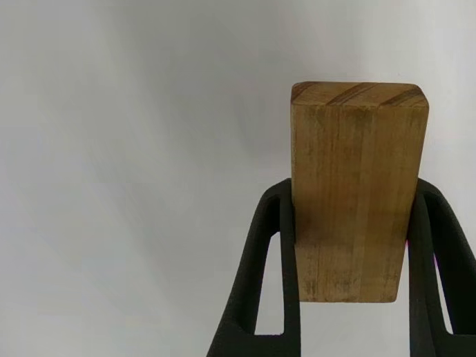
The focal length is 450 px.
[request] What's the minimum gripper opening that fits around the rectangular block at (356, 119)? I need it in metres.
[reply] 0.032
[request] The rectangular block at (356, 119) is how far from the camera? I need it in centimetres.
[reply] 10.6
